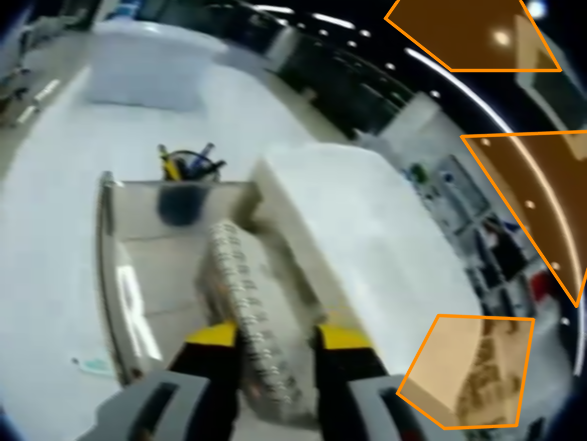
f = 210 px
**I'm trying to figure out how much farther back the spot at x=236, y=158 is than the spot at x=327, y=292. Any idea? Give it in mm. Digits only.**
431

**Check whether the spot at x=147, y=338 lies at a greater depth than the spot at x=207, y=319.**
no

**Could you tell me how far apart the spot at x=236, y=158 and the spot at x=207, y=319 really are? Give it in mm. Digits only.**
423

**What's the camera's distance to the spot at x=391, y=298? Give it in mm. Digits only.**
114

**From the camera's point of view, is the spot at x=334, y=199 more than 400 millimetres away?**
no

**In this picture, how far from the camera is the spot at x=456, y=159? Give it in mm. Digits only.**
3624

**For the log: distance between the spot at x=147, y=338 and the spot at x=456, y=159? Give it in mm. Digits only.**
5361

